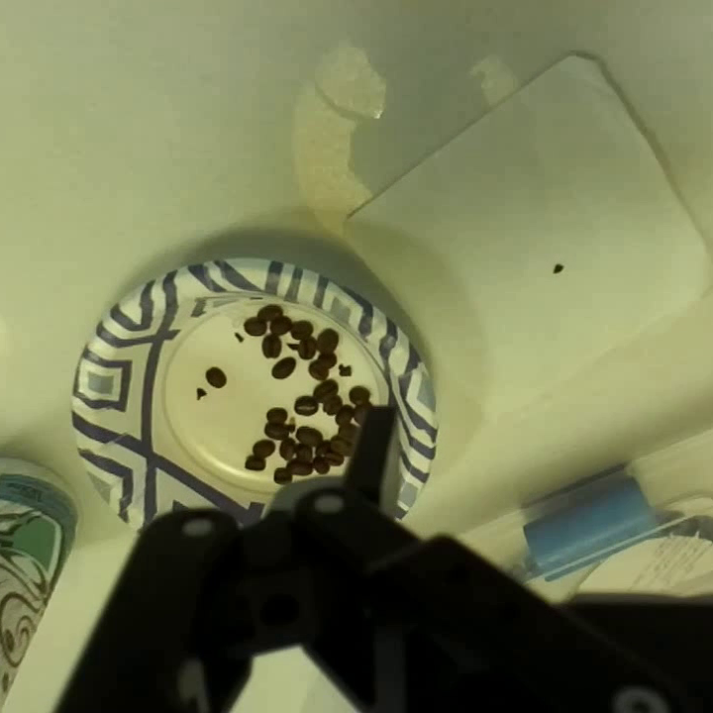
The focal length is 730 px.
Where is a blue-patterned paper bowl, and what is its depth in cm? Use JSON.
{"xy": [174, 392], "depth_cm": 33.1}
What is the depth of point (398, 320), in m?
0.326
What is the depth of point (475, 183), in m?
0.301
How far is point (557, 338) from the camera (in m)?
0.335
